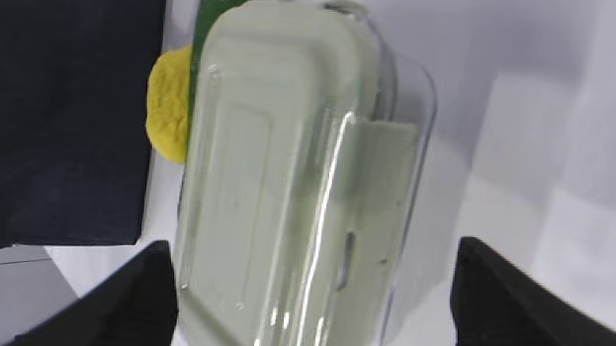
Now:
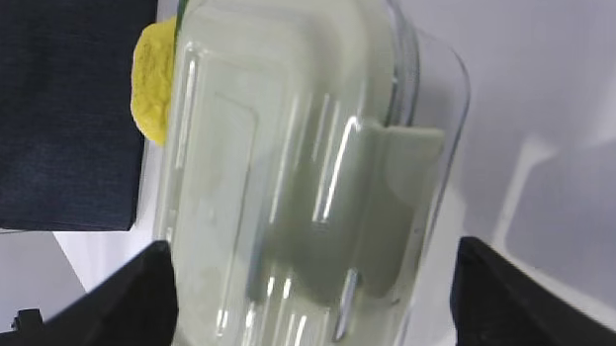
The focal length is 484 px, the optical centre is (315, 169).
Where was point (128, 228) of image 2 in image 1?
[134, 242]
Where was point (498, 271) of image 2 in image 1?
on the gripper
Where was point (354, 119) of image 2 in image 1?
[349, 115]
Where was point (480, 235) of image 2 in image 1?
[449, 213]
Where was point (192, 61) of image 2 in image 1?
[213, 82]
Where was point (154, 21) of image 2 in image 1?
[162, 50]
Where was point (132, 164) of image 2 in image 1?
[139, 181]
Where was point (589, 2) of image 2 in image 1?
[522, 29]
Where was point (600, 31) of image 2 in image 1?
[530, 50]
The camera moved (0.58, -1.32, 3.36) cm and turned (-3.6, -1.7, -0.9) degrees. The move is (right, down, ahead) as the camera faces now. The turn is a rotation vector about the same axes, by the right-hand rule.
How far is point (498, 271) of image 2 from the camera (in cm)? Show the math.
In image 1: it moves with the camera, so can't triangulate
Estimated depth ≈ 10.0 cm
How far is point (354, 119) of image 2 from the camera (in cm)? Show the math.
In image 1: (349, 115)
Lens distortion: small
With the camera's turn undone = (349, 115) rotated by (3.6, 1.7, 0.9) degrees = (365, 84)
Parallax in y = 84 − 119 = -35 px
Pixels from centre = 84 − 169 = -85 px
Depth = (focal length × move down − pixels from centre × move ahead) ÷ parallax = (484 × (-1.32) − (-85) × 3.36) ÷ (-35) = (-638.88 − (-285.6)) ÷ (-35) = -353.28 ÷ (-35) = 10.1 cm
